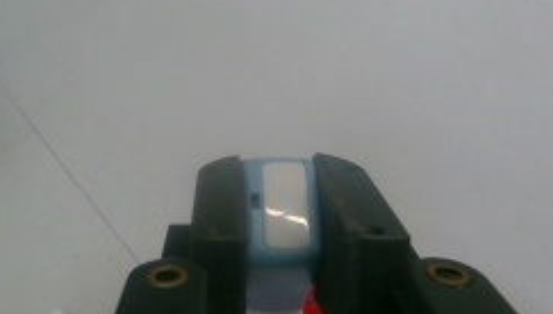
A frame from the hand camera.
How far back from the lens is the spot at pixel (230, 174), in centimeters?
~9.5 centimeters.
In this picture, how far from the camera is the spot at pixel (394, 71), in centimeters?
~26.1 centimeters.
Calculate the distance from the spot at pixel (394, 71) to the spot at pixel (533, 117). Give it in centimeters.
~6.7 centimeters.
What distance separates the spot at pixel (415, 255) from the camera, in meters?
~0.078 meters.
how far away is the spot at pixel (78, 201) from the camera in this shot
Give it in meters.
~0.214 meters.
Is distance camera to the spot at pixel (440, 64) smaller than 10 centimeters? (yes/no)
No.
